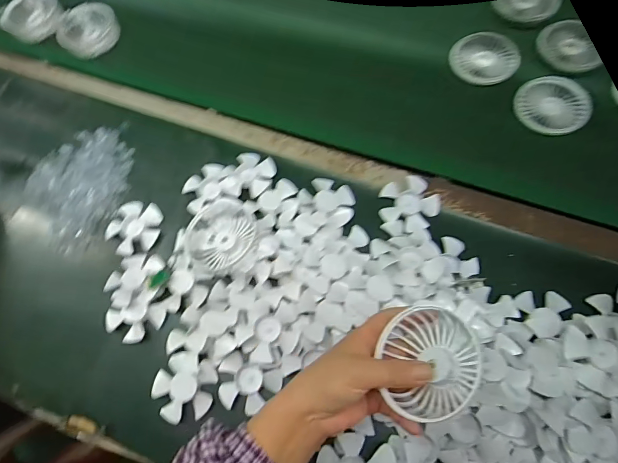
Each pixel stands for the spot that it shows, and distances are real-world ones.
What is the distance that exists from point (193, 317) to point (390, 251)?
0.25 metres

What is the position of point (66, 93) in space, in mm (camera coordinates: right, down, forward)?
(-381, -217, 619)

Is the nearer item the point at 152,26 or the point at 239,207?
the point at 239,207

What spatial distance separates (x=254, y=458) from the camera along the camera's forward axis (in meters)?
0.32

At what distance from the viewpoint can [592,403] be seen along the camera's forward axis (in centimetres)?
38.6

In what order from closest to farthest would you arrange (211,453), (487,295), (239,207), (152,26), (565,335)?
(211,453) → (565,335) → (487,295) → (239,207) → (152,26)

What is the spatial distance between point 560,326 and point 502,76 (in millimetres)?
354

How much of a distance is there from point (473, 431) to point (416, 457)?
6.1 cm

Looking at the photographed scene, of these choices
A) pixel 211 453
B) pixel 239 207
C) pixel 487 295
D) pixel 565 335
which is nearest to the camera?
pixel 211 453

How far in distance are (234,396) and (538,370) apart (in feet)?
1.02

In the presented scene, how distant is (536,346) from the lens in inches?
16.20

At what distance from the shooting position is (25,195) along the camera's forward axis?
0.56 m

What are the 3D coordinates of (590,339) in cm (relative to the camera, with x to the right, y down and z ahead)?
(28.6, 11.0, 40.0)

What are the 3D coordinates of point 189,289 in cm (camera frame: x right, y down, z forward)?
(-14.7, 7.2, 48.3)

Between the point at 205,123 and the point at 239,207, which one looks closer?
the point at 239,207

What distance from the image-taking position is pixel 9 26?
0.69 m

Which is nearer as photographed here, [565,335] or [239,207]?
[565,335]

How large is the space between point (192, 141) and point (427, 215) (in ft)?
1.12

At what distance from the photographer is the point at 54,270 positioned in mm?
520

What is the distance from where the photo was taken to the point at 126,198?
539mm

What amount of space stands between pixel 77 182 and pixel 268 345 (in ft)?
1.18

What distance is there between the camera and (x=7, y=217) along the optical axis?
1.863ft

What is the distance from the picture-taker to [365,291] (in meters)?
0.43
